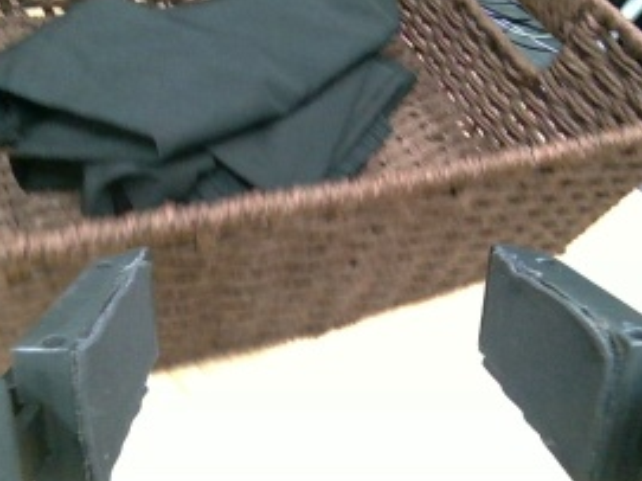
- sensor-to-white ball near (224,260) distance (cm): no white ball visible
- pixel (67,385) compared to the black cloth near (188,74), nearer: pixel (67,385)
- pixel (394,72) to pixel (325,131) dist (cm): 9
